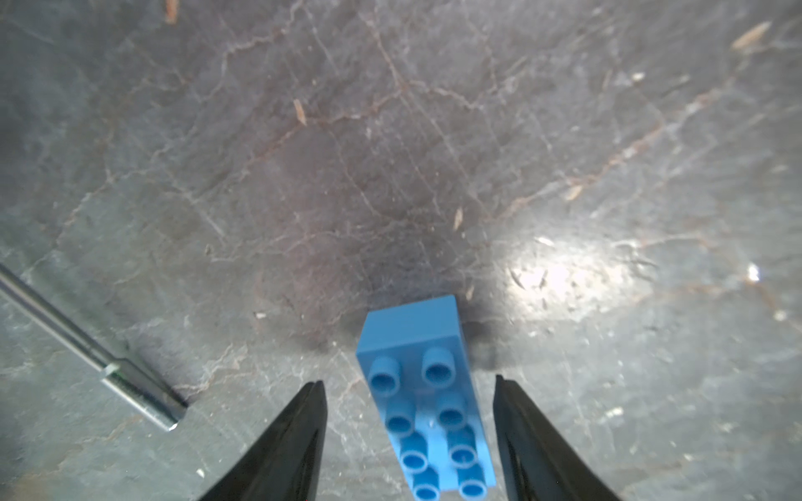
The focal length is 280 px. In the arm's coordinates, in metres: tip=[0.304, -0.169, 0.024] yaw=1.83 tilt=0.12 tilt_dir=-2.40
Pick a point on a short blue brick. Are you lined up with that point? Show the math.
Short blue brick: at (410, 348)
Where the gripper would land: (405, 403)
Gap right in the picture: about 0.002 m
Gap up in the picture: about 0.026 m
Picture right, in the arm's axes = (cos(yaw), sin(yaw)) = (cos(1.83), sin(1.83)) = (-0.256, 0.967)
Picture up, in the arm's axes = (-sin(yaw), cos(yaw)) = (-0.967, -0.256)
Move = gap right * picture right + gap up * picture up = 0.002 * (-0.256, 0.967) + 0.026 * (-0.967, -0.256) = (-0.026, -0.005) m
New position = tip + move = (0.304, -0.169) + (-0.026, -0.005) = (0.278, -0.174) m
Length of the move = sqrt((-0.026)^2 + (-0.005)^2) = 0.026 m
Lined up (within 0.02 m)? 0.026 >= 0.02, so no
